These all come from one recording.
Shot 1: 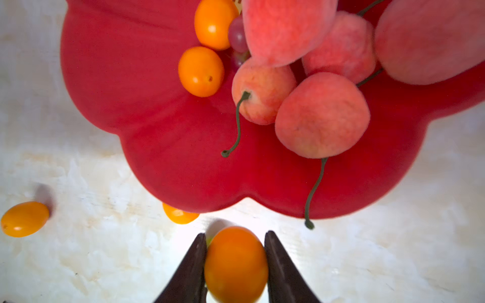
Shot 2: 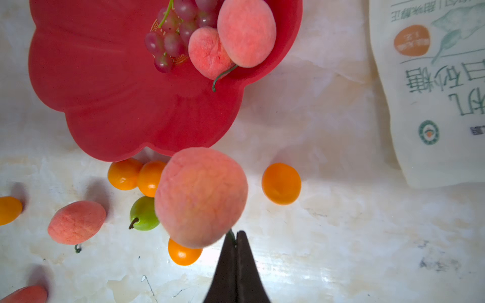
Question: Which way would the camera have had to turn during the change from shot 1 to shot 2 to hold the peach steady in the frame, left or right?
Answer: left

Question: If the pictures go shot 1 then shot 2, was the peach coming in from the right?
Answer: yes

